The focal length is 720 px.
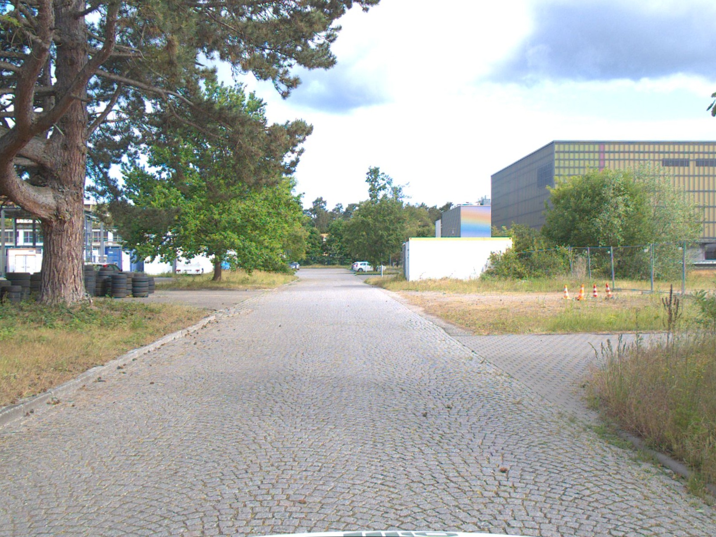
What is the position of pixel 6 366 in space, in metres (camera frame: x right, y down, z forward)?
(-4.21, 1.12, 8.67)

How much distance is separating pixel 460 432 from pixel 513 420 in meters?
0.78

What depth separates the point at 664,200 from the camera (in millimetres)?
42654

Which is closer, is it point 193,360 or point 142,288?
point 193,360

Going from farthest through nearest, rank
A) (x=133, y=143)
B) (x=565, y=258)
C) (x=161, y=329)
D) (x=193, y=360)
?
(x=565, y=258) > (x=133, y=143) > (x=161, y=329) > (x=193, y=360)

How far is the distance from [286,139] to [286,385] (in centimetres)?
1375

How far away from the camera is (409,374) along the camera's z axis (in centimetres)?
991

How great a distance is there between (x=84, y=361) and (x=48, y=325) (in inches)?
172

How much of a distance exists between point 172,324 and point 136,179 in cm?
2808

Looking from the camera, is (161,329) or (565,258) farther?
(565,258)

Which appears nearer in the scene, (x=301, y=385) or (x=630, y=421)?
(x=630, y=421)

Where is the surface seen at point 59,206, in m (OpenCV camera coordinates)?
(-6.94, -1.37, 16.85)

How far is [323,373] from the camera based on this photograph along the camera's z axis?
9995mm

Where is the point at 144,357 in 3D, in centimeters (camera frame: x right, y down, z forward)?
(-360, 143, 1223)

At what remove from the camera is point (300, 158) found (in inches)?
930

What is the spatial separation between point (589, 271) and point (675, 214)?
5503mm

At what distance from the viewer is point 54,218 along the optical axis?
55.3ft

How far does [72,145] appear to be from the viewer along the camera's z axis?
1696cm

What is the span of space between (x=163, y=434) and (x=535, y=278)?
112ft

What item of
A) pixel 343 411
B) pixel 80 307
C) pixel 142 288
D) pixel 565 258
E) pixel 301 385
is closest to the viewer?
pixel 343 411

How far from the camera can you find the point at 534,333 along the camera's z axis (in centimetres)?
1531

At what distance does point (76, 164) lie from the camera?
17.1 metres

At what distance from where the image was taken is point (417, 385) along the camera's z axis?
9.01 meters
